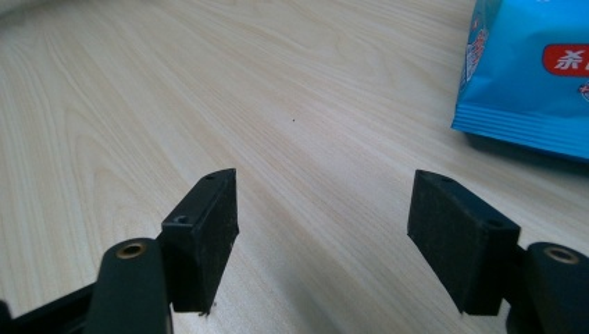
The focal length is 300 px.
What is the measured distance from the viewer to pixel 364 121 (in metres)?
0.168

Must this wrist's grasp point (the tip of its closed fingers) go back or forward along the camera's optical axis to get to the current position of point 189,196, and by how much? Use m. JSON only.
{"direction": "back", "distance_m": 0.033}

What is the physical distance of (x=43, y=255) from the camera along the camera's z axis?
0.153 m

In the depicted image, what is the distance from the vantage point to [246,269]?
131 mm

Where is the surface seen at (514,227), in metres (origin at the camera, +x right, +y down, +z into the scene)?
(0.047, 0.013, 0.064)

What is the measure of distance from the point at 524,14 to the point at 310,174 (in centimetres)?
10.5

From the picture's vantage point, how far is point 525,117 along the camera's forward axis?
120 millimetres

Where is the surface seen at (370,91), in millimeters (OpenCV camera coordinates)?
(46, -45, 181)

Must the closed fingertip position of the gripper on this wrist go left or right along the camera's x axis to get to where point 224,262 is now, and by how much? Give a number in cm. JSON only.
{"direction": "left", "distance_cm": 2.9}

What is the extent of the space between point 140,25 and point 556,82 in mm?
320

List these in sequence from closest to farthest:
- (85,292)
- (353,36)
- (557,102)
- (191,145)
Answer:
(85,292) < (557,102) < (191,145) < (353,36)

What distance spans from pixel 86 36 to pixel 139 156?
0.199 meters

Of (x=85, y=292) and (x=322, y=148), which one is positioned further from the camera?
(x=322, y=148)

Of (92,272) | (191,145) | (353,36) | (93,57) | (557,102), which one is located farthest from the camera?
(93,57)

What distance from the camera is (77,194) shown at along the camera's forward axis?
174 mm

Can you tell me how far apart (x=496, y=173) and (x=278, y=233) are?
102mm

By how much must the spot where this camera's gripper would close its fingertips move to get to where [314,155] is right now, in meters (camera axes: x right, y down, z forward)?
(0.002, -0.013, 0.048)

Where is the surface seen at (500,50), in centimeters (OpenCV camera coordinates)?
(7.9, -4.4, 11.5)

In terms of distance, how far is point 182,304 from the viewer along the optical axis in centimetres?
7.1

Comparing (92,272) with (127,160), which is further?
(127,160)

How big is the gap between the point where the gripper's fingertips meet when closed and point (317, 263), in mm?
37

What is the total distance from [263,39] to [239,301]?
19.1 centimetres

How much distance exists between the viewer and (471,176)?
5.41 inches

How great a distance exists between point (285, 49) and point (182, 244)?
18.8 cm

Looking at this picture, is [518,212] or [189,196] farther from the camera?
[518,212]

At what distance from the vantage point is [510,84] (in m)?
0.117

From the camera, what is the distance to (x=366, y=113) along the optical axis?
171mm
